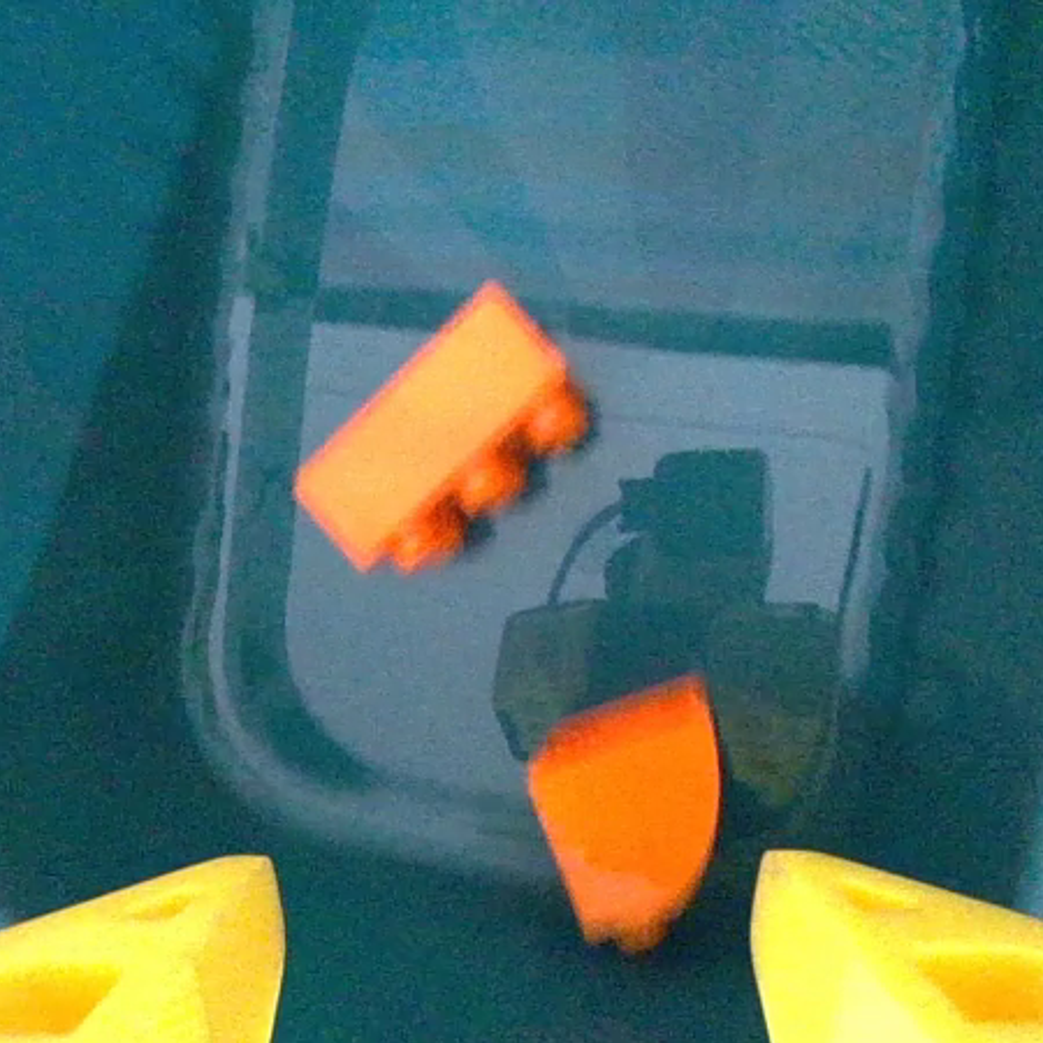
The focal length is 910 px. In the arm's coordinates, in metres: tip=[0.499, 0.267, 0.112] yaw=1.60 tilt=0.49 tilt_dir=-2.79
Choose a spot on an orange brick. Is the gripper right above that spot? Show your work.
Orange brick: at (626, 805)
Spot straight below the gripper: (574, 769)
Gap right in the picture: about 0.009 m
Gap up in the picture: about -0.005 m
Picture right, in the arm's axes = (cos(yaw), sin(yaw)) = (cos(1.60), sin(1.60)) = (-0.029, 1.000)
Picture up, in the arm's axes = (-sin(yaw), cos(yaw)) = (-1.000, -0.029)
Move = gap right * picture right + gap up * picture up = 0.009 * (-0.029, 1.000) + (-0.005) * (-1.000, -0.029) = (0.005, 0.009) m
Target = tip + move = (0.499, 0.267) + (0.005, 0.009) = (0.504, 0.276) m
Distance to move = sqrt(0.005^2 + 0.009^2) = 0.010 m
Lined up (within 0.02 m)? 0.010 < 0.02, so yes
